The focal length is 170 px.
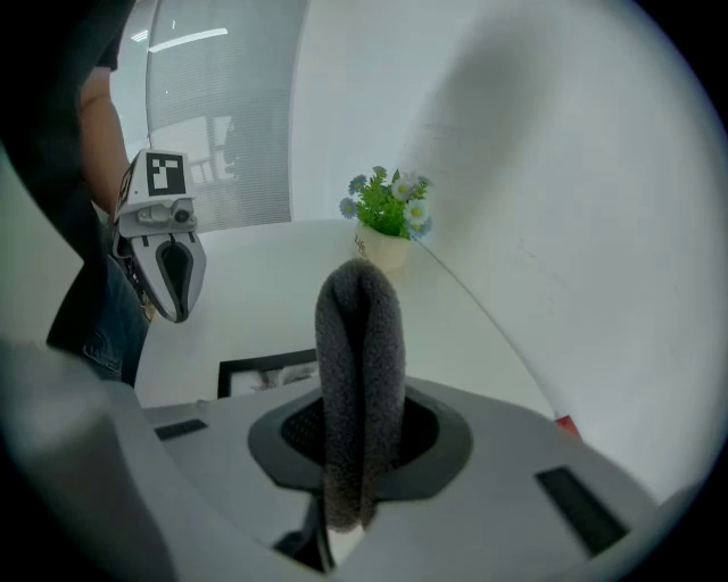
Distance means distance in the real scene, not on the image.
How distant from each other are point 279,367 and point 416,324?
20.4cm

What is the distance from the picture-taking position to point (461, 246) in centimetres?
34.3

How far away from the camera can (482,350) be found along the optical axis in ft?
0.789

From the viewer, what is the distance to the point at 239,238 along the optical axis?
0.357 metres

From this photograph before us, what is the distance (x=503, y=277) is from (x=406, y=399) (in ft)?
1.041

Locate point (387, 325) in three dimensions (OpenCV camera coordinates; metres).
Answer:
(0.009, 0.015, 0.070)

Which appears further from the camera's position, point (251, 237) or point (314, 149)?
point (314, 149)

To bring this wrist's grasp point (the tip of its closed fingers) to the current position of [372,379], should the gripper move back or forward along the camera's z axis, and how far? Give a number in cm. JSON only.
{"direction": "back", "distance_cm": 4.1}

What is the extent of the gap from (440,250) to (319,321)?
0.402m

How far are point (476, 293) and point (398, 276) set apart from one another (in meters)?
0.171

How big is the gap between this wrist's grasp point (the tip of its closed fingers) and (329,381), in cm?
4.1

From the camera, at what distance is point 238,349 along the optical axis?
0.619ft

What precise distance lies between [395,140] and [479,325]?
0.582 meters

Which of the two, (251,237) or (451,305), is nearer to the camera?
(451,305)

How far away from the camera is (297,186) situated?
3.849ft

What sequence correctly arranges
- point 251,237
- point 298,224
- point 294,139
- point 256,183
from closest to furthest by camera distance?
point 251,237, point 298,224, point 294,139, point 256,183

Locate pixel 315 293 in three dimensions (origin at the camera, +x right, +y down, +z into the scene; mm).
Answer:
(-81, 7, 276)

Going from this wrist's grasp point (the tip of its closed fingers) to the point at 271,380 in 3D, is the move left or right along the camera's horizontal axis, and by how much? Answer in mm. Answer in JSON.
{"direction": "left", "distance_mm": 99}

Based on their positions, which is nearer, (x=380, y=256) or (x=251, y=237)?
(x=380, y=256)

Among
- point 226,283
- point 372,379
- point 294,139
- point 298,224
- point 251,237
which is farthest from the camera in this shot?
point 294,139

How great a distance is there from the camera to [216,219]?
1167 millimetres

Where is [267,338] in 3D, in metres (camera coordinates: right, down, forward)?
(-0.131, 0.065, 0.209)

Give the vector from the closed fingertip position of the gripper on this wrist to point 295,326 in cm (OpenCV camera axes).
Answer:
(-9.1, -0.1, 12.2)

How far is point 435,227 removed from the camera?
1.321ft

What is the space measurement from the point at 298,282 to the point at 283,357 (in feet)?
0.456

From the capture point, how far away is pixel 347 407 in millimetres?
66

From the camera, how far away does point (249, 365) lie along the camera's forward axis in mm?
170
